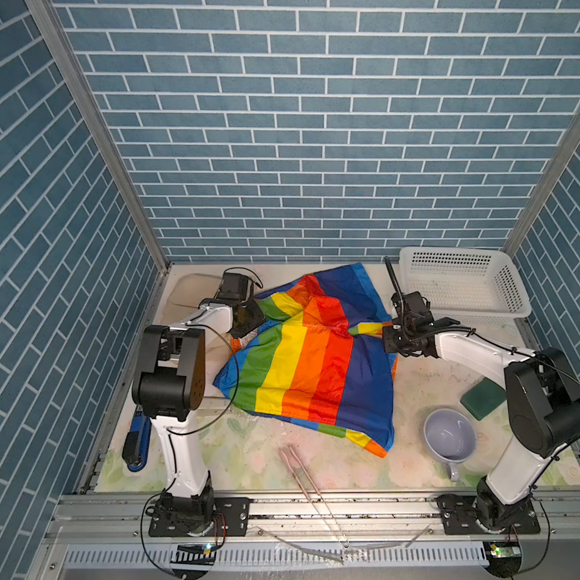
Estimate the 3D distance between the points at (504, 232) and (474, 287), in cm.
21.2
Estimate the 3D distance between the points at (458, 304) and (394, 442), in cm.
50.6
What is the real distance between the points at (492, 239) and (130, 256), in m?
1.173
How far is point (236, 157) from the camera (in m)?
0.979
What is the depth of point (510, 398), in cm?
51.2
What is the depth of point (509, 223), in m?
1.155
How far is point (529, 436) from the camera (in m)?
0.498
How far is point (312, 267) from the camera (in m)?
1.223
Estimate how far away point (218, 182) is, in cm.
103.6
